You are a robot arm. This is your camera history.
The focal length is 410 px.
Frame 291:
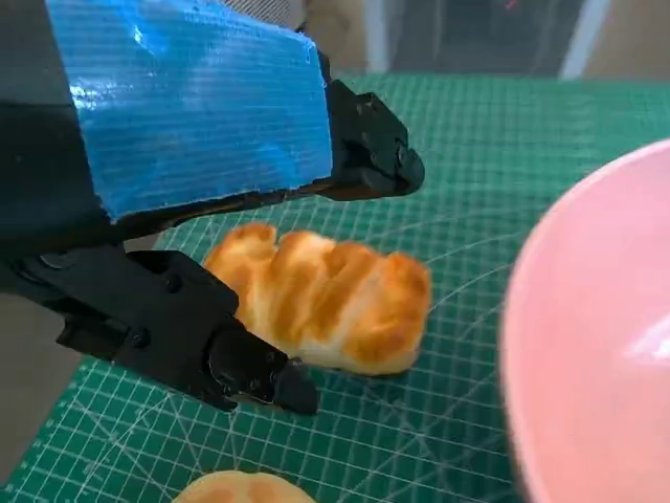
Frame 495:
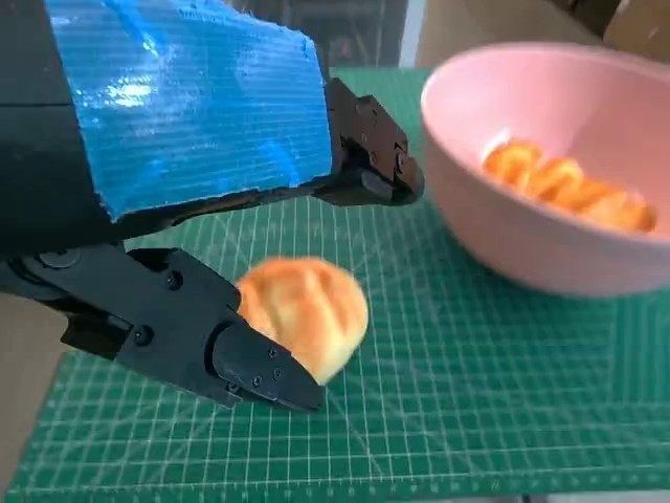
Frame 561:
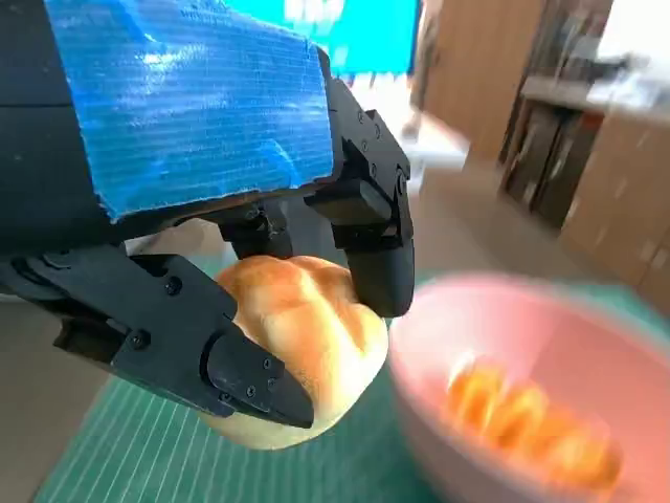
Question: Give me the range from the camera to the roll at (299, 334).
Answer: The camera is 11.5 centimetres from the roll at (299, 334).

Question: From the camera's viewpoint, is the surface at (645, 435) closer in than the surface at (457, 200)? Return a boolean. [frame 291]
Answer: true

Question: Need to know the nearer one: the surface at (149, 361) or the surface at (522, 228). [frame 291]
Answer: I'd say the surface at (149, 361).

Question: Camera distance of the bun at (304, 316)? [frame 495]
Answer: The depth is 19.5 centimetres.

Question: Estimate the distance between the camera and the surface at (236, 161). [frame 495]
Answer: Depth: 6.7 centimetres.

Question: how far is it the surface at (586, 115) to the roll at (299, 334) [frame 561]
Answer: About 267.3 centimetres.

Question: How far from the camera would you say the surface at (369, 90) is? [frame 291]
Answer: 33.9 centimetres or so.

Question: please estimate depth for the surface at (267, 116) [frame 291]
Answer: The surface at (267, 116) sits about 7.0 centimetres away.

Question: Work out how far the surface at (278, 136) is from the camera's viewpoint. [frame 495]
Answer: The surface at (278, 136) sits about 7.3 centimetres away.

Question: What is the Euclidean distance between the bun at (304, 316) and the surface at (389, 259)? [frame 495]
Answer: Close to 10.3 centimetres.

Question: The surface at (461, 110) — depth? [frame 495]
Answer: It's about 27.5 centimetres away.

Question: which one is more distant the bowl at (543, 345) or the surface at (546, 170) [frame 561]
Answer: The surface at (546, 170) sits farther back.

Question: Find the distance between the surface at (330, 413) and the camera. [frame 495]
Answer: The camera is 21.0 centimetres from the surface at (330, 413).

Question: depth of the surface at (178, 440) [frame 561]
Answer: It's roughly 27.9 centimetres from the lens.

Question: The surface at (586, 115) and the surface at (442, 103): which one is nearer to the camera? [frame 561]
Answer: The surface at (586, 115) is nearer the lens.

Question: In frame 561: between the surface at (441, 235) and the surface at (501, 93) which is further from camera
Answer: It's the surface at (501, 93).

